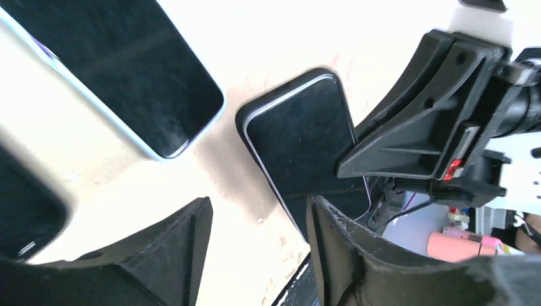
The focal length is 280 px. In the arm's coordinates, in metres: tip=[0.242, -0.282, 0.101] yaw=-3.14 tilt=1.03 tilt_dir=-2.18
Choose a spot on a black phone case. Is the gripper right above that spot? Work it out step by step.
Black phone case: pixel (354, 210)
Where the gripper would land: (185, 182)
Offset right in the picture ~ 0.125 m
Offset up in the picture ~ -0.028 m
Picture right, in the arm's axes = (cos(yaw), sin(yaw)) = (cos(-3.14), sin(-3.14)) = (-1.000, -0.002)
Picture up, in the arm's axes = (-sin(yaw), cos(yaw)) = (0.002, -1.000)
Move = offset right * picture right + offset up * picture up = 0.125 * (-1.000, -0.002) + (-0.028) * (0.002, -1.000) = (-0.125, 0.028) m
Goal = tip + move = (0.242, -0.282) + (-0.125, 0.028) = (0.117, -0.254) m
Distance to move = sqrt((-0.125)**2 + 0.028**2) = 0.128 m
Lined up (within 0.02 m)? 0.128 >= 0.02, so no
